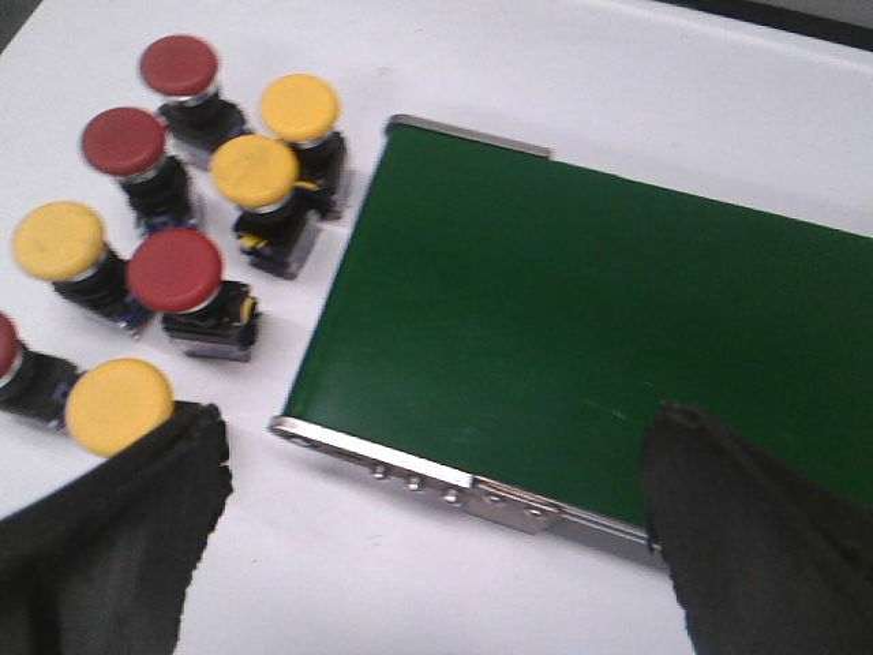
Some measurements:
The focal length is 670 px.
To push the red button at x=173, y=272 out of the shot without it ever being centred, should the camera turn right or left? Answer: right
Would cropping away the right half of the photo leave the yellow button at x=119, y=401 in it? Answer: yes
